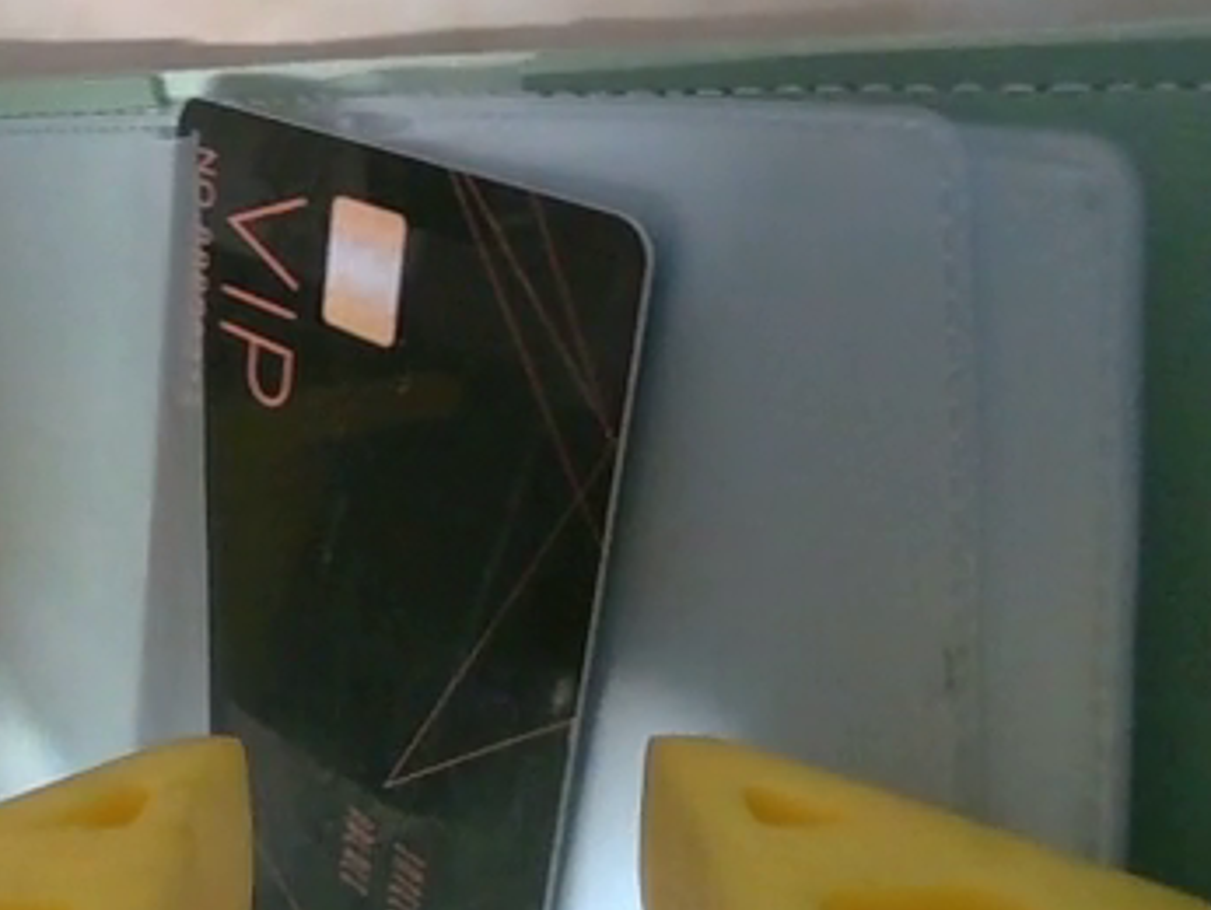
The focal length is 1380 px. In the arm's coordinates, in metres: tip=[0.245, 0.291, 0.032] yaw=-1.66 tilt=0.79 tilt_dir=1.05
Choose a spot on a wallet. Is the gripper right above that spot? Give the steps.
Wallet: at (1069, 411)
Spot straight below the gripper: (595, 720)
Gap right in the picture ~ 0.032 m
Gap up in the picture ~ 0.029 m
Picture right, in the arm's axes = (cos(yaw), sin(yaw)) = (cos(-1.66), sin(-1.66)) = (-0.089, -0.996)
Picture up, in the arm's axes = (-sin(yaw), cos(yaw)) = (0.996, -0.089)
Move = gap right * picture right + gap up * picture up = 0.032 * (-0.089, -0.996) + 0.029 * (0.996, -0.089) = (0.026, -0.034) m
Target = tip + move = (0.245, 0.291) + (0.026, -0.034) = (0.271, 0.257) m
Length of the move = sqrt(0.026**2 + (-0.034)**2) = 0.043 m
Lined up (within 0.02 m)? 0.043 >= 0.02, so no
